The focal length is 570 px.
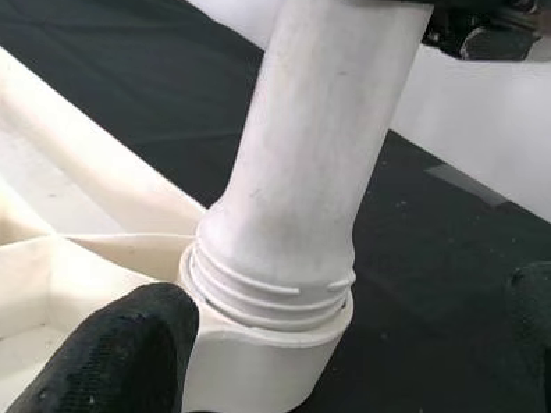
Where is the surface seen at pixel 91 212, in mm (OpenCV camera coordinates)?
(-76, 3, 240)

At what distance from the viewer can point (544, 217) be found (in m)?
0.400

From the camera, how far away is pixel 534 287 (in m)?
0.087

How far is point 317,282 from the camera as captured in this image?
0.163m

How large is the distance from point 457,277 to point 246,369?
0.520 feet

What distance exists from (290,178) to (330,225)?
0.062 ft

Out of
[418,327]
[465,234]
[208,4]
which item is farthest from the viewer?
[208,4]

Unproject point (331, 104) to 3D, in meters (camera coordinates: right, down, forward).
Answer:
(0.014, -0.025, 0.139)

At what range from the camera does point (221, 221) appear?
0.538 ft

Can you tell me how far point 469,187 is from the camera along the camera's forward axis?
41.1cm

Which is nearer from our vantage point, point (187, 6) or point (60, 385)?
point (60, 385)

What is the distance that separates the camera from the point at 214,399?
171mm

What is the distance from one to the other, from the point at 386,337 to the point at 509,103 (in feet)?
0.831

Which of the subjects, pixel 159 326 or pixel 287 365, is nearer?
pixel 159 326

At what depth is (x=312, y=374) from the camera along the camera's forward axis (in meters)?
0.178

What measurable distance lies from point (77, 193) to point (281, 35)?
143 millimetres

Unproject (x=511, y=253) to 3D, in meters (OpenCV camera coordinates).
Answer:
(0.143, 0.029, 0.331)

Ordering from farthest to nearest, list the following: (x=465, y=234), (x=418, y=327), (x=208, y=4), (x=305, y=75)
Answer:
1. (x=208, y=4)
2. (x=465, y=234)
3. (x=418, y=327)
4. (x=305, y=75)

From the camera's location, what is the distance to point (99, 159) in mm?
241

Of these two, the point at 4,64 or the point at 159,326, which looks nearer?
the point at 159,326

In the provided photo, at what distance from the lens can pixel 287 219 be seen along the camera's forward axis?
6.05 inches

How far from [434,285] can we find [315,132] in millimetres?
158
